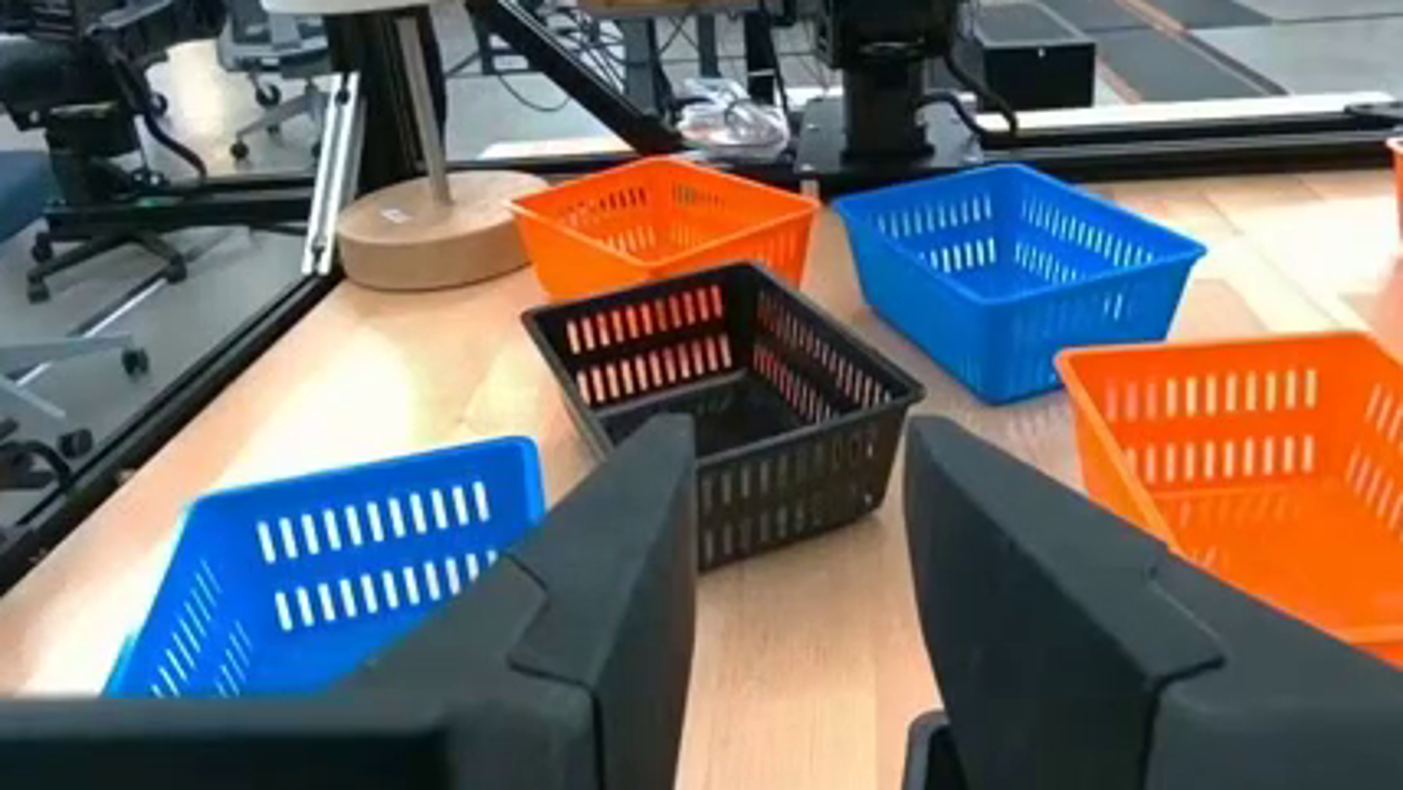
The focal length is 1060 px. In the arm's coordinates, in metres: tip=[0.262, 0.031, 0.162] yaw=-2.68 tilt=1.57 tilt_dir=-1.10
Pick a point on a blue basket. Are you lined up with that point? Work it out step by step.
Blue basket: at (322, 555)
Going straight down, the gripper lands: below the picture
Gap right in the picture ≈ -0.157 m
Gap up in the picture ≈ 0.205 m
Picture right, in the arm's axes = (cos(yaw), sin(yaw)) = (cos(-2.68), sin(-2.68)) = (-0.895, -0.445)
Picture up, in the arm's axes = (-sin(yaw), cos(yaw)) = (0.445, -0.895)
Move = gap right × picture right + gap up × picture up = -0.157 × (-0.895, -0.445) + 0.205 × (0.445, -0.895) = (0.232, -0.114) m
Goal = tip + move = (0.262, 0.031) + (0.232, -0.114) = (0.494, -0.083) m
Length of the move = √(0.232² + (-0.114)²) = 0.258 m
Lined up (within 0.02 m)? 0.258 ≥ 0.02, so no
